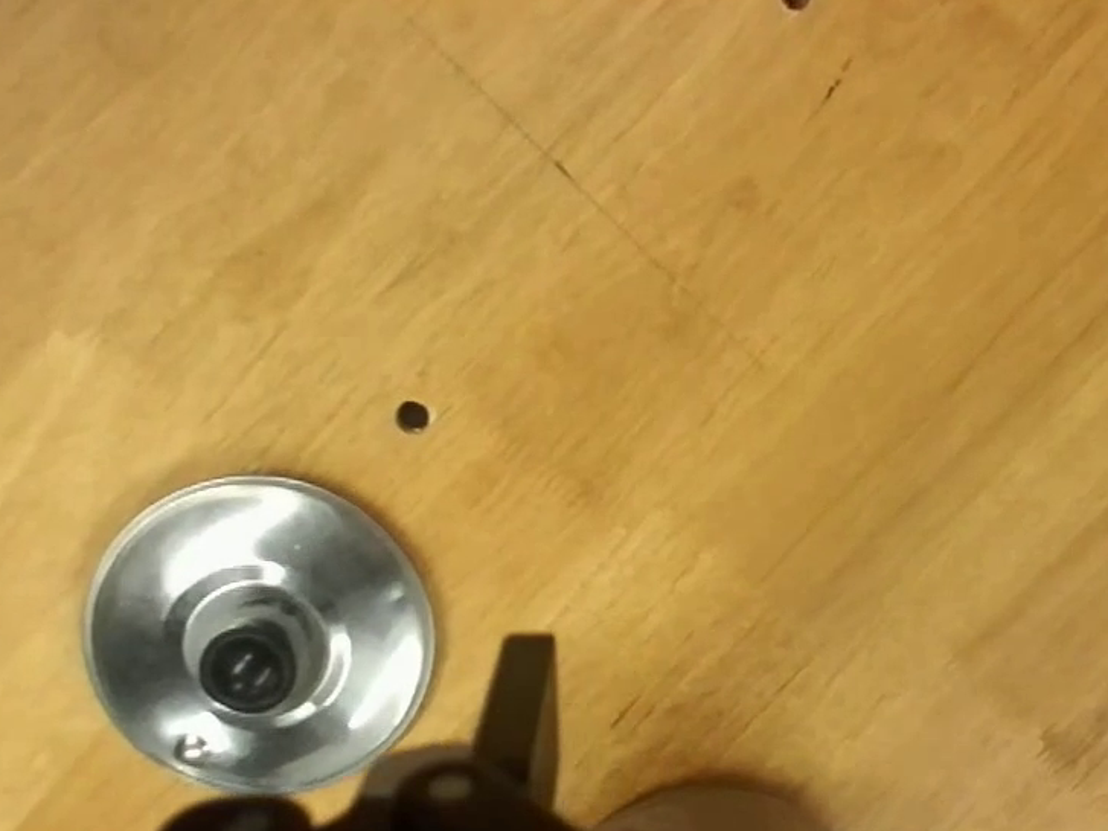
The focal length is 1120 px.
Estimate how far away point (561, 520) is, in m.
0.333
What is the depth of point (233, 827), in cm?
10.3
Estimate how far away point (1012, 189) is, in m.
0.330
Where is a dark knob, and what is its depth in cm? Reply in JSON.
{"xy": [250, 656], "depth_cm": 30.0}
